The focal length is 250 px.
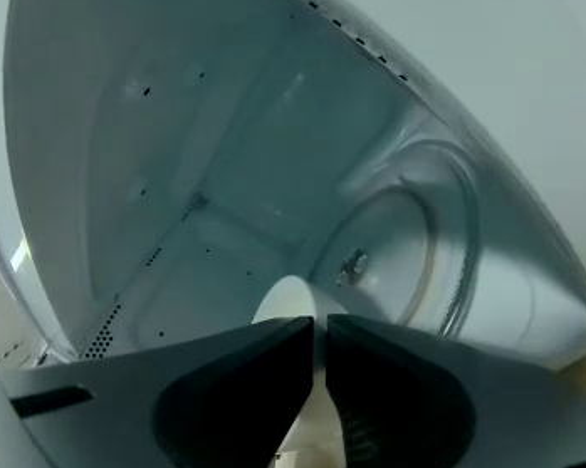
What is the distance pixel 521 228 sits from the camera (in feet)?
0.326

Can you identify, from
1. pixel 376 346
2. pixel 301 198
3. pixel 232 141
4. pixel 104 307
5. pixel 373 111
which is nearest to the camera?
pixel 376 346

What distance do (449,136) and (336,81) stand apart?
0.137 metres

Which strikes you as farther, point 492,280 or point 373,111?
point 373,111

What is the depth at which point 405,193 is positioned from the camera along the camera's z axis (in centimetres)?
21.3

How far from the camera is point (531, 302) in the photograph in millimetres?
84

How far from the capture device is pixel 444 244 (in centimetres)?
14.7

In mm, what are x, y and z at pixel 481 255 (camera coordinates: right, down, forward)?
(101, 15, 118)

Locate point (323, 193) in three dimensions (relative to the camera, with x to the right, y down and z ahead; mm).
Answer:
(40, -54, 339)

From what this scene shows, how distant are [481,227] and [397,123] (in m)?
0.183

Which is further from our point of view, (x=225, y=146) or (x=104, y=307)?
(x=225, y=146)

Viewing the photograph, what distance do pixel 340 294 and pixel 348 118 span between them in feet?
0.634

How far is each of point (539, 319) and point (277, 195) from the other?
31.5 centimetres

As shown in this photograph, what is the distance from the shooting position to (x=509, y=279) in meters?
0.098

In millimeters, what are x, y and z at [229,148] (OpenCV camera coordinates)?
(-84, -108, 313)

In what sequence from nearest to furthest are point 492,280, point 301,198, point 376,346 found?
point 376,346 < point 492,280 < point 301,198

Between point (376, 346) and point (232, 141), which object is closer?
point (376, 346)

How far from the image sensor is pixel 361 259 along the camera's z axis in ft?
0.744

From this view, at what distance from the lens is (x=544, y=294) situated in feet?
0.259

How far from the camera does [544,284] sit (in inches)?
3.16

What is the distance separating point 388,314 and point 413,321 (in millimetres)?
24

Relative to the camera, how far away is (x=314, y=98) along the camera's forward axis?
258mm

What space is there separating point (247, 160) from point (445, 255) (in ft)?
0.861
